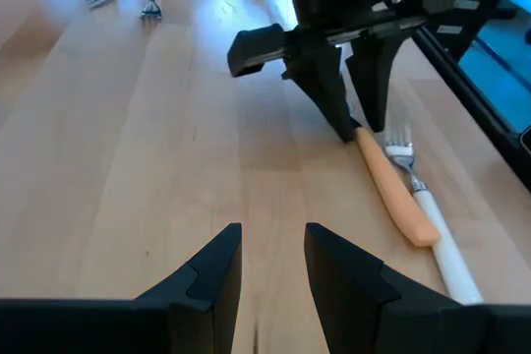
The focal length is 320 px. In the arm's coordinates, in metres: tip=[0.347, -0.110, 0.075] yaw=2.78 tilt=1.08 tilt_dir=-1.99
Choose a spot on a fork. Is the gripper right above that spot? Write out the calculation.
Fork: at (461, 286)
Where the gripper would land: (244, 319)
Offset right in the image ≈ 0.131 m
Offset up in the image ≈ 0.021 m
Image right, in the arm's axes = (cos(yaw), sin(yaw)) = (cos(2.78), sin(2.78)) = (-0.935, 0.354)
Image up, in the arm's axes = (-sin(yaw), cos(yaw)) = (-0.354, -0.935)
Move = offset right × image right + offset up × image up = 0.131 × (-0.935, 0.354) + 0.021 × (-0.354, -0.935) = (-0.130, 0.027) m
New position = tip + move = (0.347, -0.110) + (-0.130, 0.027) = (0.217, -0.083) m
Distance to move = √((-0.130)² + 0.027²) = 0.133 m
Lined up (within 0.02 m)? 0.133 ≥ 0.02, so no
